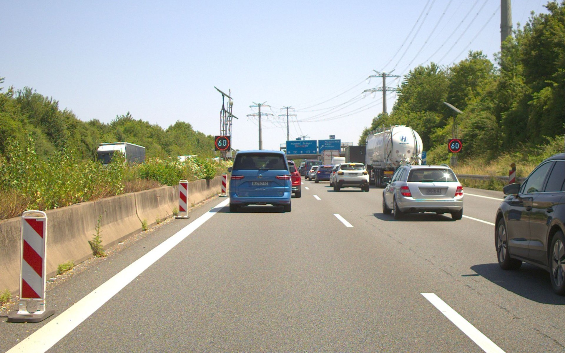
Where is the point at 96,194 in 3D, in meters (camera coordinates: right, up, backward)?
(-3.10, -0.36, -16.94)

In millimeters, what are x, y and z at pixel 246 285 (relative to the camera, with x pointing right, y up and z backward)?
(-421, -1382, -12480)

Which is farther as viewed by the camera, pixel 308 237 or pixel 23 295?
pixel 308 237

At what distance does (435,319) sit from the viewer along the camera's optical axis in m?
9.77

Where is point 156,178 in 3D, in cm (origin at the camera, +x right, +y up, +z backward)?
(-357, -14, -2891)

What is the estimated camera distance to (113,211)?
715 inches

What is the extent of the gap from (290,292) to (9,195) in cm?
445

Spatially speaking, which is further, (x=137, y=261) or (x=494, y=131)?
(x=494, y=131)

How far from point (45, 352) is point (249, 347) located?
1635 mm

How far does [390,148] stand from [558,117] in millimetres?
16281

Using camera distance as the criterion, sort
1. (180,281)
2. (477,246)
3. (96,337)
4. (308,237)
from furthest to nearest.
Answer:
(308,237) > (477,246) > (180,281) > (96,337)

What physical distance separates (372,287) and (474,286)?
1252 millimetres

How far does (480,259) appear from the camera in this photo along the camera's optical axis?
15.8 m

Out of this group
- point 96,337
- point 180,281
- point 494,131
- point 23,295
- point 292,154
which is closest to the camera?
point 96,337

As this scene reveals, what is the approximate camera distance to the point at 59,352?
7959 millimetres

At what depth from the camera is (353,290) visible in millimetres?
11827

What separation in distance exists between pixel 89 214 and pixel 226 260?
7.73ft

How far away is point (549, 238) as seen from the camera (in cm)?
1186

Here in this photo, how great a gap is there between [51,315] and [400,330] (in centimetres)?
330

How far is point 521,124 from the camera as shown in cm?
7592

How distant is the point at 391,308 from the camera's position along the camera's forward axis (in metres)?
10.4

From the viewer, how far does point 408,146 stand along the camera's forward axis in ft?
198

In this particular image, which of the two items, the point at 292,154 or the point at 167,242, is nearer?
the point at 167,242
